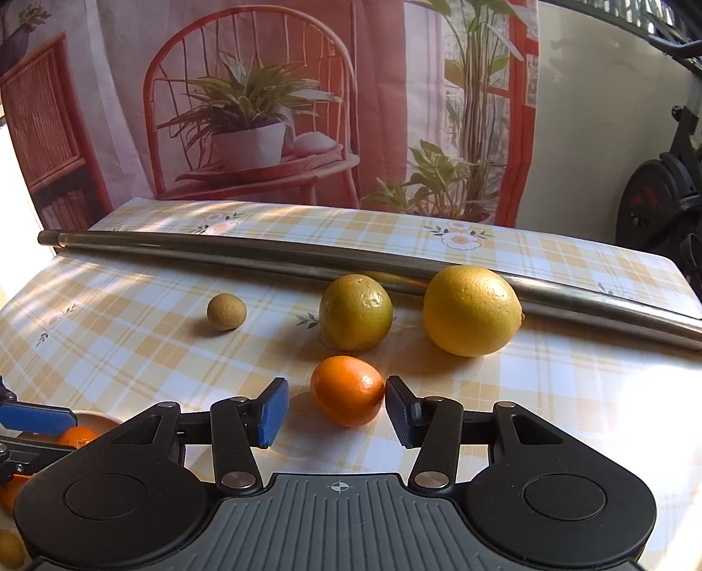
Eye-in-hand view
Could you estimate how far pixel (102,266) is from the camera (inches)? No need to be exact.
~13 in
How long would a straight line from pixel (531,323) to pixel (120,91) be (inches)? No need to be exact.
~28 in
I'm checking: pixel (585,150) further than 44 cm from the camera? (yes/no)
yes
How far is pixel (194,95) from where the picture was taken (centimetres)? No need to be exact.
~46 cm
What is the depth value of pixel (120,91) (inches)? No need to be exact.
~16 in
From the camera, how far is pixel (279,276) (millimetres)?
~278 mm
